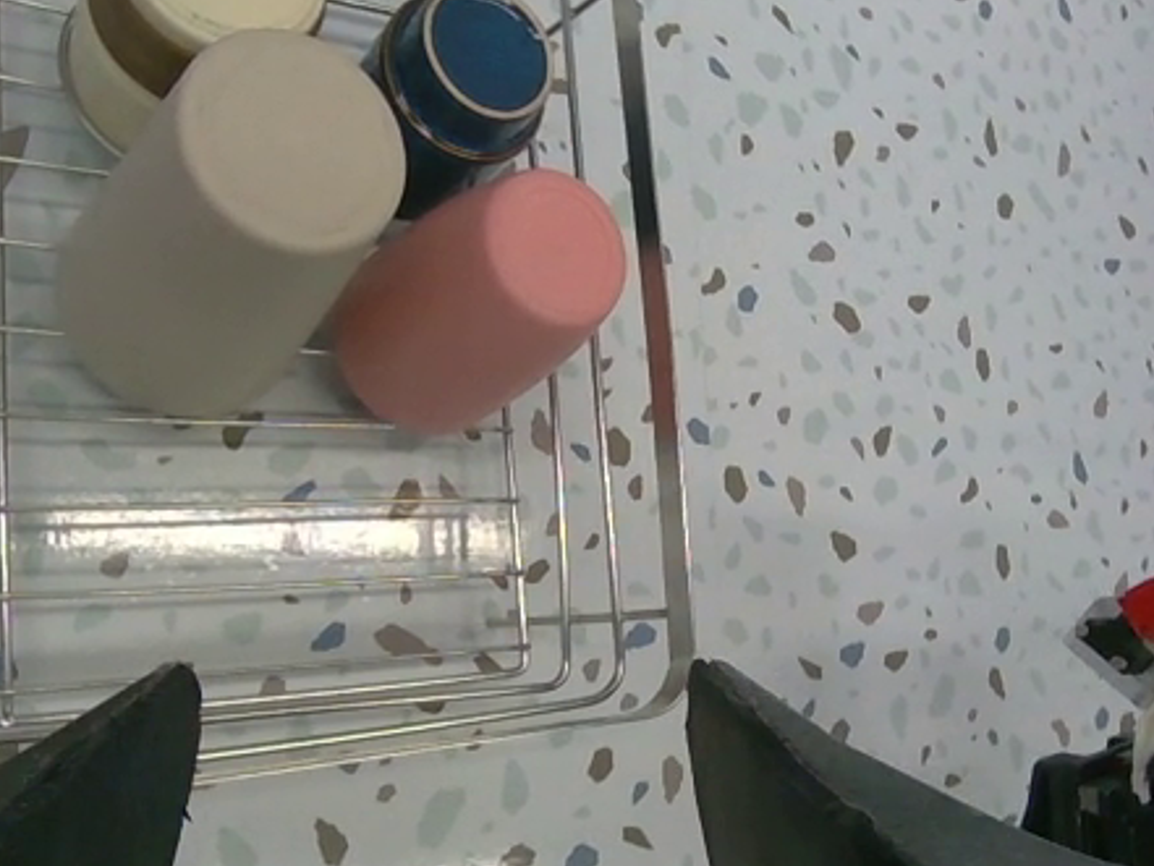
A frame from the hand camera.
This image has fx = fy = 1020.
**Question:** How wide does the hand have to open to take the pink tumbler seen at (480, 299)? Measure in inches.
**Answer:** It measures about 2.6 inches.

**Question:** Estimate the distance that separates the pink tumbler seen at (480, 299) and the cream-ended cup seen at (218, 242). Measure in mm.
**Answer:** Just about 89 millimetres.

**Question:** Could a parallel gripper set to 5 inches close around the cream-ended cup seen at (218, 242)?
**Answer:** yes

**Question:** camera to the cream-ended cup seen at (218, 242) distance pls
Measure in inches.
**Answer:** Around 9.9 inches.

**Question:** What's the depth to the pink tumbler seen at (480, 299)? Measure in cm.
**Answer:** Roughly 31.4 centimetres from the viewpoint.

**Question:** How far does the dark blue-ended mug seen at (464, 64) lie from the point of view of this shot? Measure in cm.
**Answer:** It's 34.0 centimetres away.

